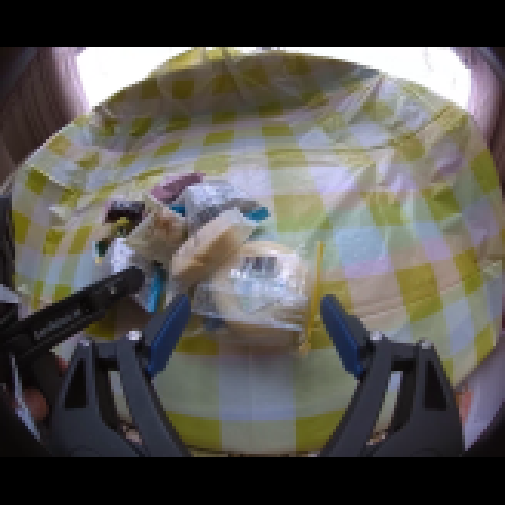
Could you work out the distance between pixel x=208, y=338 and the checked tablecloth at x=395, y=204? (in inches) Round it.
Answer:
10in
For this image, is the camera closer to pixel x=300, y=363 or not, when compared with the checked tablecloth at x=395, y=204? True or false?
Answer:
True
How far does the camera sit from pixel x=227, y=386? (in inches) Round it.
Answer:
5in
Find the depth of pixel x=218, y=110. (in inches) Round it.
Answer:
16in
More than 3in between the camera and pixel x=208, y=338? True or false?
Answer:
True
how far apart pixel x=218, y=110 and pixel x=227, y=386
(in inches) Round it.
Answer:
21in
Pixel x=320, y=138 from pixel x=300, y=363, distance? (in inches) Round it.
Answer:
13in
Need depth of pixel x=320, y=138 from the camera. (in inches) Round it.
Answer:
12in
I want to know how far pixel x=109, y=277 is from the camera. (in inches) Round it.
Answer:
5in
